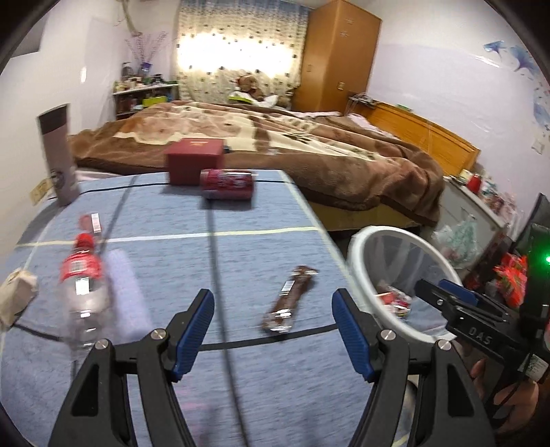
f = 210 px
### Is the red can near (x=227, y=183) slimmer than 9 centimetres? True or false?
True.

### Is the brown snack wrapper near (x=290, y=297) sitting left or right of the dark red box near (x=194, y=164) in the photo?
right

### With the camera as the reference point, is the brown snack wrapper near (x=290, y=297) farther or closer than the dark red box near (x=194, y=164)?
closer

